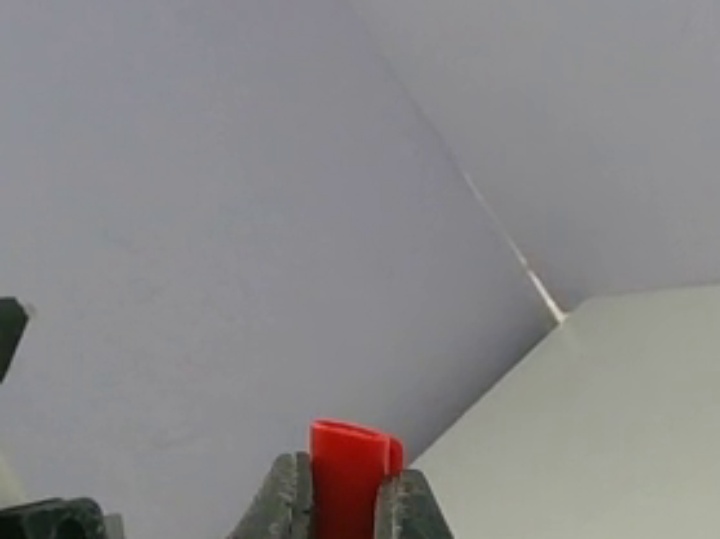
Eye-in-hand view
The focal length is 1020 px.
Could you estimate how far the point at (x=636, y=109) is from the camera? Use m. 0.778 metres.
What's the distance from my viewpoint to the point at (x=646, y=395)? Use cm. 72.6 centimetres.
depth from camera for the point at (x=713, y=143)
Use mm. 740 millimetres.
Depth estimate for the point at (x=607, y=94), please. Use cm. 79.0 centimetres.
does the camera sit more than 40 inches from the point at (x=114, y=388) No.
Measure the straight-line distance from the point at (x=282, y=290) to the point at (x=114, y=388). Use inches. 6.6 inches.
